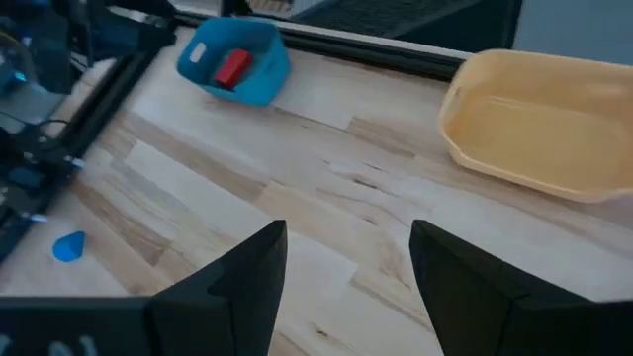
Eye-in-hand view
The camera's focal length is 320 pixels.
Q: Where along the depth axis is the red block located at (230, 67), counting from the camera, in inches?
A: Somewhere near 19.1in.
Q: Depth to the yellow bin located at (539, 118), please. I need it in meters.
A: Approximately 0.305m.
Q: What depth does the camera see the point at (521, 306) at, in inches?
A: Somewhere near 2.2in.
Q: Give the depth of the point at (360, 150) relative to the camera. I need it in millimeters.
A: Approximately 369mm.
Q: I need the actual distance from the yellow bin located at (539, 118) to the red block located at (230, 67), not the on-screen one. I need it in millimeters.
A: Somewhere around 405mm.
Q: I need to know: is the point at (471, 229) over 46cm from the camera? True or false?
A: False
